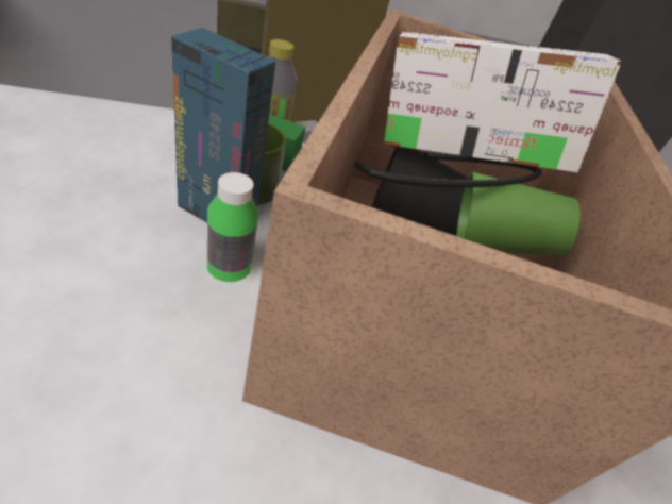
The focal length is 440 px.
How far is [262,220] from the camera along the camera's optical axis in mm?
526

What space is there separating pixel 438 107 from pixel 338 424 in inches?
11.20

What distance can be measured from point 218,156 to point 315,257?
0.796 feet

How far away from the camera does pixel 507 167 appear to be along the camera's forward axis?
0.565 meters

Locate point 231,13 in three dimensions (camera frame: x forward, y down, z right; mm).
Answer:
(2280, -1236, -542)

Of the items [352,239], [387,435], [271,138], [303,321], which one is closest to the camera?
[352,239]

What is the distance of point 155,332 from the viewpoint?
39.2 cm

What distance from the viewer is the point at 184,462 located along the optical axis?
12.74 inches

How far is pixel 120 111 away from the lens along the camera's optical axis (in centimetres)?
62.2

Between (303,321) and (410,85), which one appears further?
(410,85)

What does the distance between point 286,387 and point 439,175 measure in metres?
0.253

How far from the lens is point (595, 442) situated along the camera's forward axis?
28.3 centimetres

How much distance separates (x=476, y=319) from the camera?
0.779 ft

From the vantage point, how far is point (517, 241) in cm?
37.8

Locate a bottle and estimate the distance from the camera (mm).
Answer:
(232, 229), 399 mm

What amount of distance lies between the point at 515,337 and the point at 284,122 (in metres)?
0.452

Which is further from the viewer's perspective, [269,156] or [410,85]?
[269,156]

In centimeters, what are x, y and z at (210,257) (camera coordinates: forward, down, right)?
(43.6, 0.6, -12.5)

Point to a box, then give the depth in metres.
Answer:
(497, 100), 0.380 metres
